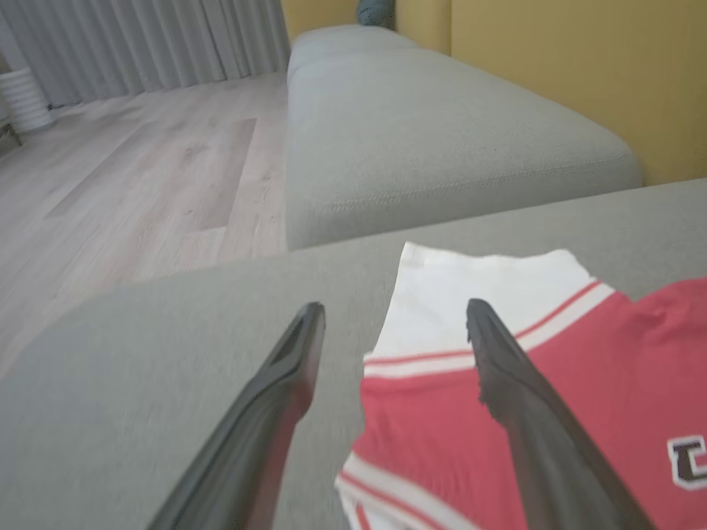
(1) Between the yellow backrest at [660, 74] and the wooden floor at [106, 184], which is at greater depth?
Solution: My answer is the wooden floor.
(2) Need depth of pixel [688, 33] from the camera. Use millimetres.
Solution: The depth is 440 mm.
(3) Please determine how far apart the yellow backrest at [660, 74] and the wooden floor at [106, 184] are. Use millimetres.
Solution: Estimated: 1845 mm.
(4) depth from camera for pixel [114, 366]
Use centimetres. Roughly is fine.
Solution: Its depth is about 26 cm.
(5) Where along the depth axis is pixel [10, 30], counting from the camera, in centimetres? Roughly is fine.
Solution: Roughly 282 cm.
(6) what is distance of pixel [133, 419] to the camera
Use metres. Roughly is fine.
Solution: Depth: 0.22 m.
